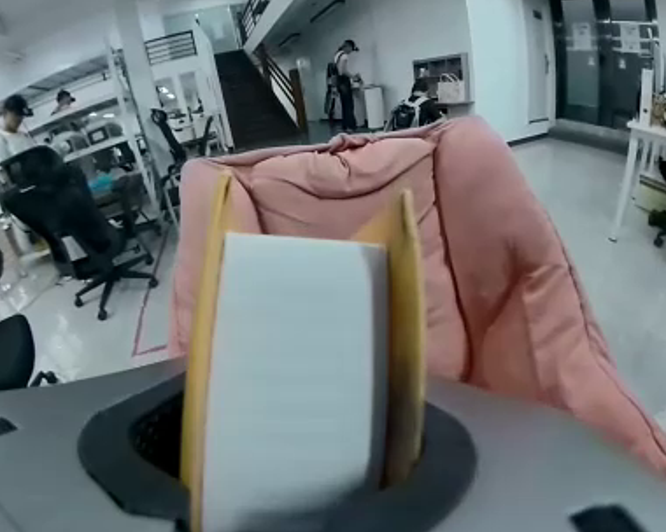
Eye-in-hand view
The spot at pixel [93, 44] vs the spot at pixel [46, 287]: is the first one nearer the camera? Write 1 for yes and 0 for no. 0
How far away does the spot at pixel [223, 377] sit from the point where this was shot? Approximately 0.2 feet.
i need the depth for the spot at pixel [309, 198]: Approximately 1.5 feet.
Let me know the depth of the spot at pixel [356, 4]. Approximately 10.3 feet.
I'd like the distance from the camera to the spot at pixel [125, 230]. Approximately 4.6 feet.
